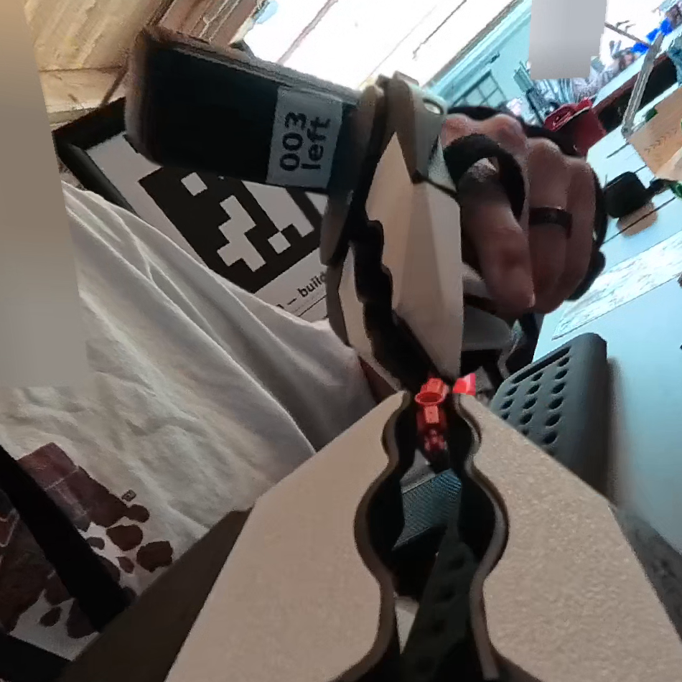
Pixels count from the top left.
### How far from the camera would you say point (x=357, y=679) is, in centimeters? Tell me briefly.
I'd estimate 6.3 cm.

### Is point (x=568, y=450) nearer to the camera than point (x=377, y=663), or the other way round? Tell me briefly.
That would be point (x=377, y=663).

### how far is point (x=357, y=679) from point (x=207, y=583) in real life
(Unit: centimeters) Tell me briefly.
Estimated: 2.7 cm.

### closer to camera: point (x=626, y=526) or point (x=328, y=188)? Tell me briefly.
Should be point (x=626, y=526).

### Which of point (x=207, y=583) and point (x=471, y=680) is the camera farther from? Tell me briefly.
Farther: point (x=471, y=680)

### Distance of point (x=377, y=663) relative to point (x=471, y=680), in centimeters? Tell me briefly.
Around 17.3 cm.

